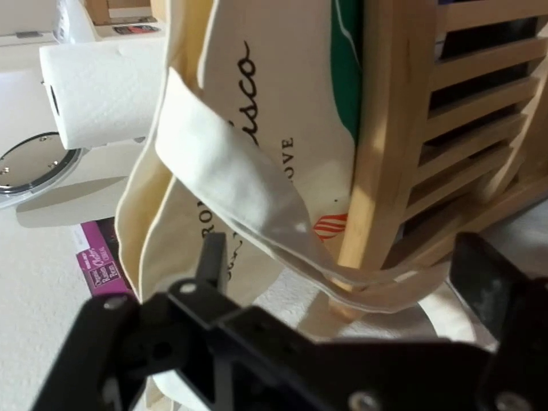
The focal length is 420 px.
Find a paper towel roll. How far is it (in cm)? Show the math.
Location: (102, 76)
Endpoints: (101, 41), (112, 141)
Span in pixels = sqrt((112 - 101)^2 + (141 - 41)^2) = 101 px
True span ≈ 13.2 cm
Distance = focal length * true span / span in pixels = 420 * 13.2 / 101 = 54.9 cm
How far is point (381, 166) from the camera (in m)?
0.332
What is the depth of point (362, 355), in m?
0.091
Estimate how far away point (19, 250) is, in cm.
73.4
